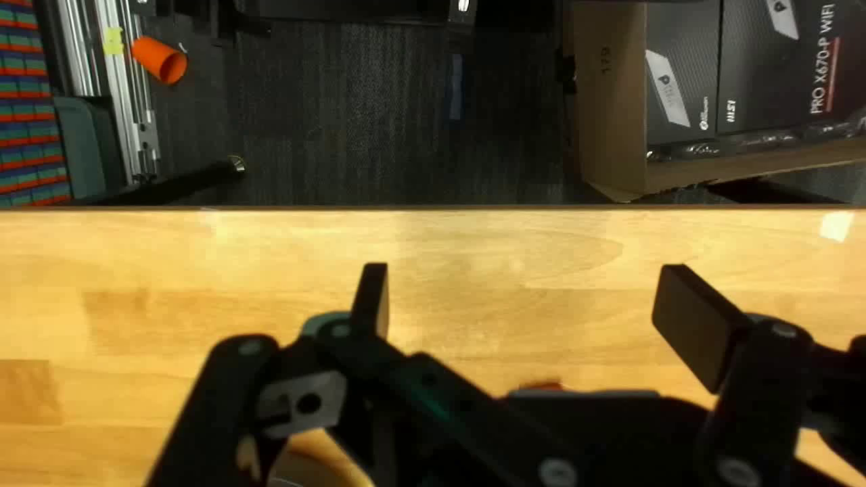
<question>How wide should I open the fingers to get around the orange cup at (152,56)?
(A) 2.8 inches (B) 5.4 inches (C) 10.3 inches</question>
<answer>(A)</answer>
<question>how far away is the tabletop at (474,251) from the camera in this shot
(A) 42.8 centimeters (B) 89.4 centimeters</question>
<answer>(A)</answer>
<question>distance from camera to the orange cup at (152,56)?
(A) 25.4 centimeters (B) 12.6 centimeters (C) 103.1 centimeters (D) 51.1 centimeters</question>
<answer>(C)</answer>
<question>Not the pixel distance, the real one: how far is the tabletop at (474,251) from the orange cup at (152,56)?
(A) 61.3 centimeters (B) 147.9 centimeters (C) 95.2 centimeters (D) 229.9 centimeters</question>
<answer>(C)</answer>
